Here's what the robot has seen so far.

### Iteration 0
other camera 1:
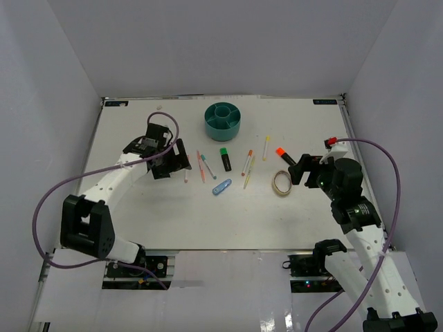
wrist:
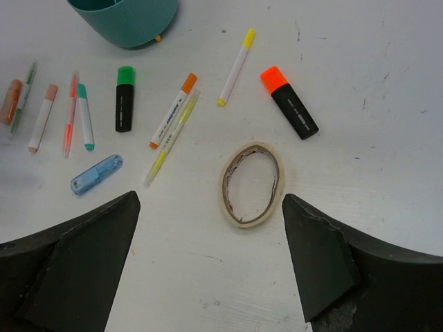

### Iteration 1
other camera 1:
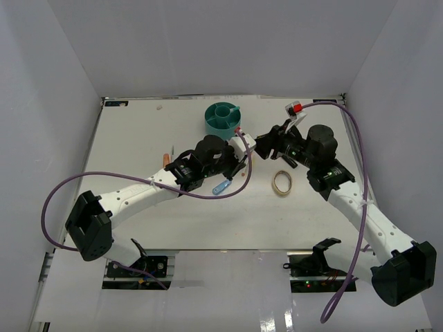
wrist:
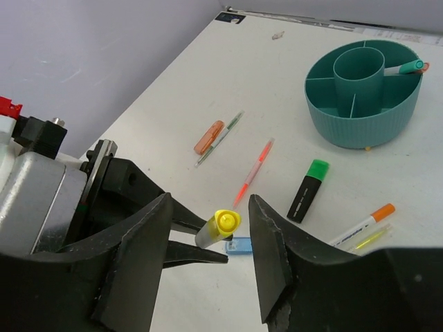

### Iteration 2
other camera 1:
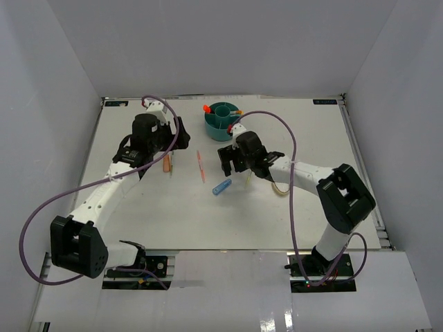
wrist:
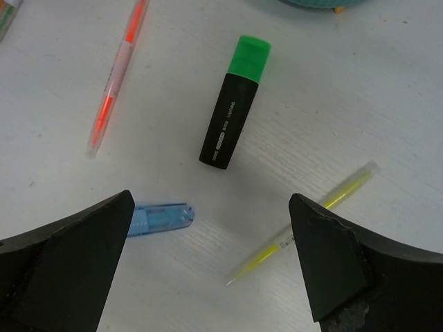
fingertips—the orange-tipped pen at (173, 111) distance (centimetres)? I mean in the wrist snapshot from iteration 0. 26.5
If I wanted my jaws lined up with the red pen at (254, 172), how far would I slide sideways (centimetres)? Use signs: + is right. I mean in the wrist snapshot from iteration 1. 6.3
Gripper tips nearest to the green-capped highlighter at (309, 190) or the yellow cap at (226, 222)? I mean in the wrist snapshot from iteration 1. yellow cap
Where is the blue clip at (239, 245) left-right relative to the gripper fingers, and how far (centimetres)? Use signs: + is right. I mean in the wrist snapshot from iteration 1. 3.3
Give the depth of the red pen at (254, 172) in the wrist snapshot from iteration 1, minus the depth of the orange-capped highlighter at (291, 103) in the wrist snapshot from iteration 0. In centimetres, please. 14.7
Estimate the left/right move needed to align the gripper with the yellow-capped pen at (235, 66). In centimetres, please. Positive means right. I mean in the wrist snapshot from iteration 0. 2.3
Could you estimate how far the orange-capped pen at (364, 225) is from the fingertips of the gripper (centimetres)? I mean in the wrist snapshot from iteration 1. 29.8
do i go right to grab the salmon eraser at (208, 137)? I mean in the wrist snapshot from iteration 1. No.
